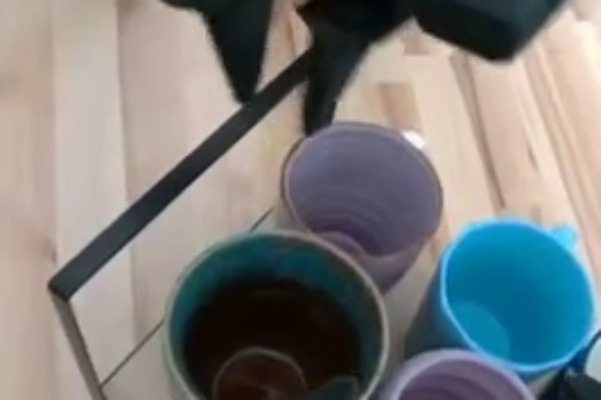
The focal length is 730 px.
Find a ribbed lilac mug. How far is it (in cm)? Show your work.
Location: (362, 193)
Opposite edges: (295, 147), (431, 237)
Size in pixels = sqrt((431 - 295)^2 + (237 - 147)^2) = 163 px
Actual size ≈ 8.9 cm
Depth = focal length * actual size / size in pixels = 730 * 8.9 / 163 = 39.9 cm
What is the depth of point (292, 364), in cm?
40.7
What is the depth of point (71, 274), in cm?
29.6
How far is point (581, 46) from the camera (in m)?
0.702
